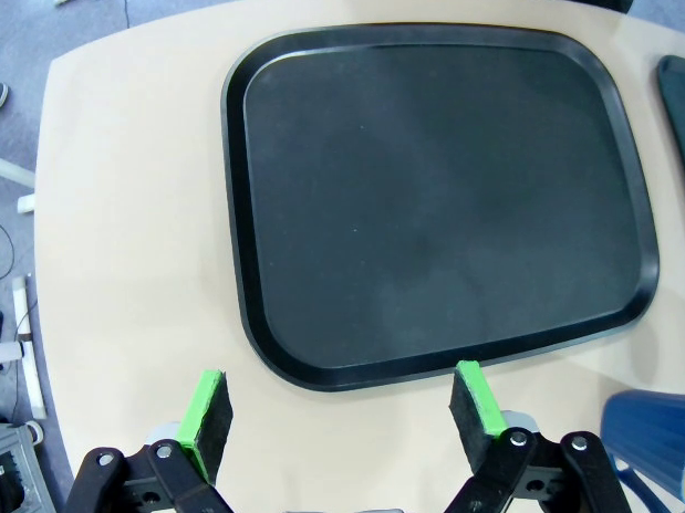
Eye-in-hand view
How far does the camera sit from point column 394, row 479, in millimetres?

259

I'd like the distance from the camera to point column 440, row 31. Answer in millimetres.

287

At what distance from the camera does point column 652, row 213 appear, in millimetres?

278

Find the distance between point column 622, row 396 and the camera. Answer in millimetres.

261

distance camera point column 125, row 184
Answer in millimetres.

270

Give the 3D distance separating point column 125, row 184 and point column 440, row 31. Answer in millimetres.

277

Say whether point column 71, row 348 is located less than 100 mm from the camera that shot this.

no

